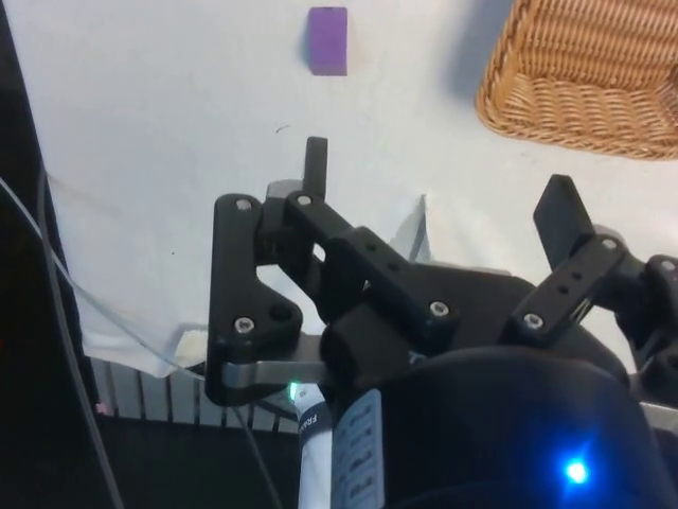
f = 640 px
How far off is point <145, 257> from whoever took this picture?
715 mm
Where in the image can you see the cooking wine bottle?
not in frame
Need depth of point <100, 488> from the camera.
1055 mm
